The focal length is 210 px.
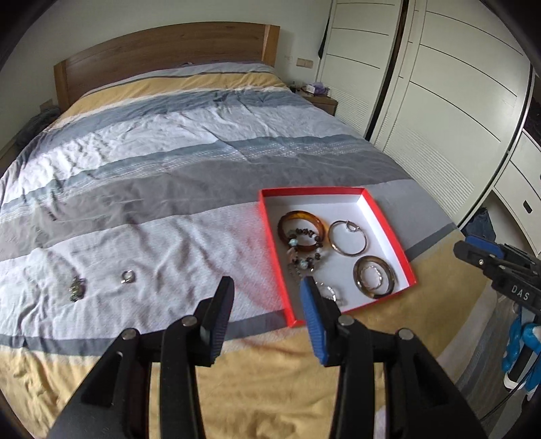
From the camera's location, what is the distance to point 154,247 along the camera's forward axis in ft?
0.904

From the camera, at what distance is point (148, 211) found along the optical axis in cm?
31.5

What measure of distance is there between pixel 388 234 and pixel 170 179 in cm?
41.9

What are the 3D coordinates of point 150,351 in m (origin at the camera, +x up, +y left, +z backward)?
(-0.048, 0.045, -0.060)

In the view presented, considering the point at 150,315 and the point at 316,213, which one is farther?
the point at 316,213

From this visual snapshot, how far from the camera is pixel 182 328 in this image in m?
0.069

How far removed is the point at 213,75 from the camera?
100.2 centimetres

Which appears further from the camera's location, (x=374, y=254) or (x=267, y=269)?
(x=374, y=254)

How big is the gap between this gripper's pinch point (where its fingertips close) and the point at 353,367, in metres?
0.085

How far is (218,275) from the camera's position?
26.2 centimetres

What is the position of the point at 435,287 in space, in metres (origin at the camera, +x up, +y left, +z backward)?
(-0.109, -0.303, -0.273)

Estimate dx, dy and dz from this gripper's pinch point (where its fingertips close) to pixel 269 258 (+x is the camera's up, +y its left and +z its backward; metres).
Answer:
(-0.008, -0.002, -0.157)

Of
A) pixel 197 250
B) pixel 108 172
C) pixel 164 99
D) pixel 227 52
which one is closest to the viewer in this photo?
pixel 197 250

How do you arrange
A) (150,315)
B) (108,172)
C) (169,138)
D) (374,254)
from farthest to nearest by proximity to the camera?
(169,138) > (108,172) > (374,254) > (150,315)

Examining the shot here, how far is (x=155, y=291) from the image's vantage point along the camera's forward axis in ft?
0.765

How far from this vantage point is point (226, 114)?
65.9 cm

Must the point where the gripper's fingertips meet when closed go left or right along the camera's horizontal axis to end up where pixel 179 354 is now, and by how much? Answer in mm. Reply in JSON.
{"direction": "left", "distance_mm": 29}

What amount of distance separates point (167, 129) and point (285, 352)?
2.157 feet

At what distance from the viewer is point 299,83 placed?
161.8 cm

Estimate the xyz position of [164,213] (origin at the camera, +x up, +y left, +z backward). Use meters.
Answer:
(0.023, 0.173, -0.317)

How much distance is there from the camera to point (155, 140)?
500 mm

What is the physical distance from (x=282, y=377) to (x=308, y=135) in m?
0.636

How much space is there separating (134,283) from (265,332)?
185mm

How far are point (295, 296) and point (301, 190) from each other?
0.174 metres

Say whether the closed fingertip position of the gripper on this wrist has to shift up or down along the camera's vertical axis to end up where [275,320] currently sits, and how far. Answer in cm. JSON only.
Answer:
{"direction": "down", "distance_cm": 7.8}

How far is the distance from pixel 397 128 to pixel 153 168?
4.613 feet

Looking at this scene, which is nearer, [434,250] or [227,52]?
[434,250]
